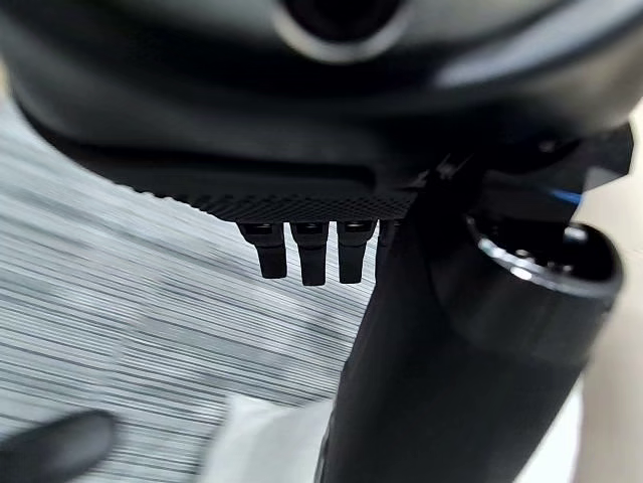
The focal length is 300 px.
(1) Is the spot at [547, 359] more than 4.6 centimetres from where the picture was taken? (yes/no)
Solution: Yes.
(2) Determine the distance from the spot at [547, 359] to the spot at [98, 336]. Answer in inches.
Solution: Roughly 23.0 inches.
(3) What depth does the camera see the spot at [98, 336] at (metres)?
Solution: Roughly 0.468 metres.
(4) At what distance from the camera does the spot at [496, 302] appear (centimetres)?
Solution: Roughly 6.0 centimetres.
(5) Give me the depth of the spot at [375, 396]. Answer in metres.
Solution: Roughly 0.088 metres.
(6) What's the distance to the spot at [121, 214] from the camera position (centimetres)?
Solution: Roughly 53.1 centimetres.
